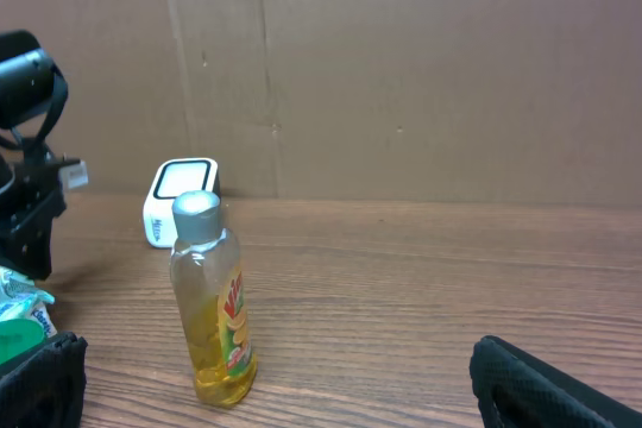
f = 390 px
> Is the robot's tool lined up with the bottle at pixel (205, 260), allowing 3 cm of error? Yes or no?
no
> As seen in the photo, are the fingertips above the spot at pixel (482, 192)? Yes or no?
no
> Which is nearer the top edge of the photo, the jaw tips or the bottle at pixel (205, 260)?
the bottle at pixel (205, 260)
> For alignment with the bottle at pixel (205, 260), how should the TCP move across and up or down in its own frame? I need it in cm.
left by 5.4 cm, then down by 6.1 cm
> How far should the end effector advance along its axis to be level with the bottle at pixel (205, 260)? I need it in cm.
around 14.1 cm
